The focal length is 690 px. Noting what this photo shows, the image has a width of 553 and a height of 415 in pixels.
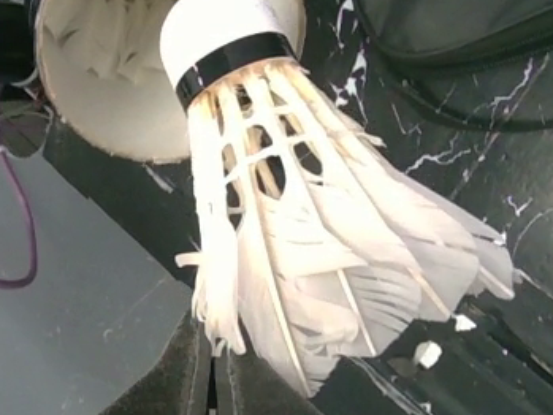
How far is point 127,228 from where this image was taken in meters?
0.507

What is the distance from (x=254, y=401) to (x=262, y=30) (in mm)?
78

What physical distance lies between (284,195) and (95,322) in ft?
1.507

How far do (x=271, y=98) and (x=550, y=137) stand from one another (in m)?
0.234

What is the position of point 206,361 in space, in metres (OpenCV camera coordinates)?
(-0.011, 0.025, 0.108)

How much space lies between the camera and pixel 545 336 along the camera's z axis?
1.141ft

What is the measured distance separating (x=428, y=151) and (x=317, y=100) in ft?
0.799

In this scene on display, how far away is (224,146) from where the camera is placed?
131 mm

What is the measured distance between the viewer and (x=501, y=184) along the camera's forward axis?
1.135ft

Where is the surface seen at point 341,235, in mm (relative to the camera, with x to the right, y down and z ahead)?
(11, 5, 122)

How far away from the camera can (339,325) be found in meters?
0.121

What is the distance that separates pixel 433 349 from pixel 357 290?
0.279m

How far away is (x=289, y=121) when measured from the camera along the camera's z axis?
13.3 centimetres

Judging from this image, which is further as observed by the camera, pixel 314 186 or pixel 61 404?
pixel 61 404

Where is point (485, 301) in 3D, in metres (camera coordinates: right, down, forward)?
(0.108, 0.049, 0.363)

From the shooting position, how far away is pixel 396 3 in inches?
13.29

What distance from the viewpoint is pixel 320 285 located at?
0.396 feet

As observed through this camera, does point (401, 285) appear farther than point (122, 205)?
No

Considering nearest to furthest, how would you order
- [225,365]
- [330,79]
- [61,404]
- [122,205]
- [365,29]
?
[225,365], [365,29], [330,79], [122,205], [61,404]

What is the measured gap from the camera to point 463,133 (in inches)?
13.91

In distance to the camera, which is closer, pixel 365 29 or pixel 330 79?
pixel 365 29

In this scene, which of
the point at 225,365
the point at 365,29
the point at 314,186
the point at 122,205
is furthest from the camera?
the point at 122,205

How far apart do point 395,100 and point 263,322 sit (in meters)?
0.271
